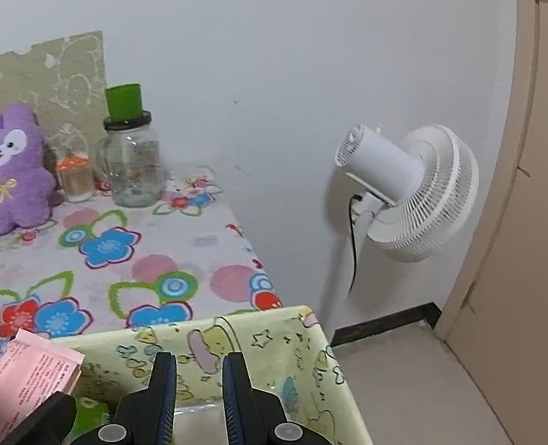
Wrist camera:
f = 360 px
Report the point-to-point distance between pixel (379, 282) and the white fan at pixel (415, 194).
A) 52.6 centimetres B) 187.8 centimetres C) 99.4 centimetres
A) 52.6 centimetres
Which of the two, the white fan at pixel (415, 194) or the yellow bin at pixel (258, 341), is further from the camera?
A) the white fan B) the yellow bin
A) the white fan
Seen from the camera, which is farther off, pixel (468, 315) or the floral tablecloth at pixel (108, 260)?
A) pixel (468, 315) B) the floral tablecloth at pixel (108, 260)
A) pixel (468, 315)
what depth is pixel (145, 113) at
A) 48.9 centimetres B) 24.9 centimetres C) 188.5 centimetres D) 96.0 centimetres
A) 48.9 centimetres
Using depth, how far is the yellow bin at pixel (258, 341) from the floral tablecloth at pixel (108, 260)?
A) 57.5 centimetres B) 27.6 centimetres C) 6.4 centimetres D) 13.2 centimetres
B) 27.6 centimetres
